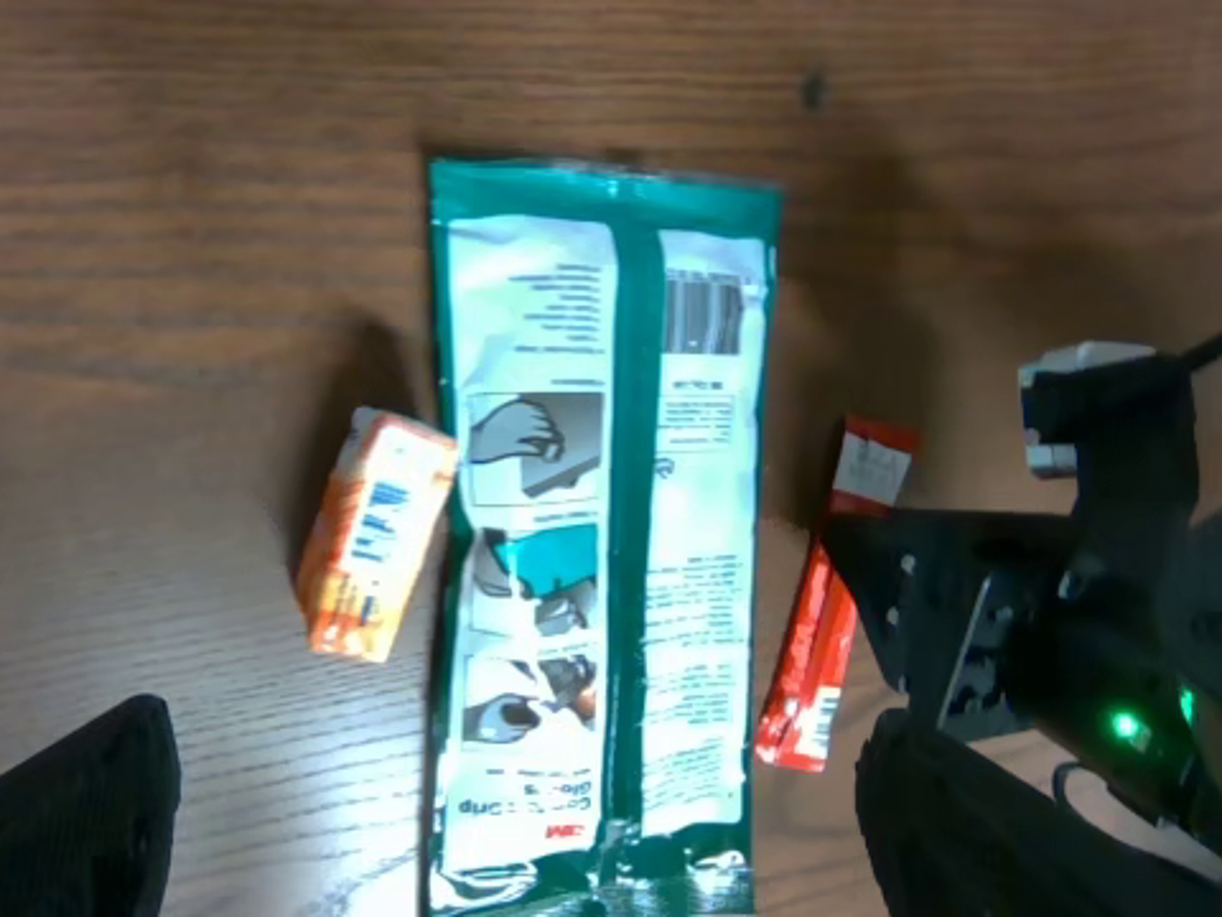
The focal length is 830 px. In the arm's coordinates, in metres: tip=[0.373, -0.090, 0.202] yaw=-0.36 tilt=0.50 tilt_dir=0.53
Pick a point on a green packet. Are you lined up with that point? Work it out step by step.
Green packet: at (607, 276)
Going straight down, the gripper lands at: (351, 535)
Error right in the image ≈ 0.093 m
Error up in the image ≈ 0.084 m
Image right, in the arm's axes = (cos(yaw), sin(yaw)) = (cos(-0.36), sin(-0.36)) = (0.936, -0.352)
Image up, in the arm's axes = (-sin(yaw), cos(yaw)) = (0.352, 0.936)
Move = error right × image right + error up × image up = 0.093 × (0.936, -0.352) + 0.084 × (0.352, 0.936) = (0.117, 0.046) m
Target = tip + move = (0.373, -0.090) + (0.117, 0.046) = (0.490, -0.044) m
Distance to move = √(0.117² + 0.046²) = 0.126 m
Lined up (within 0.02 m)? 0.126 ≥ 0.02, so no
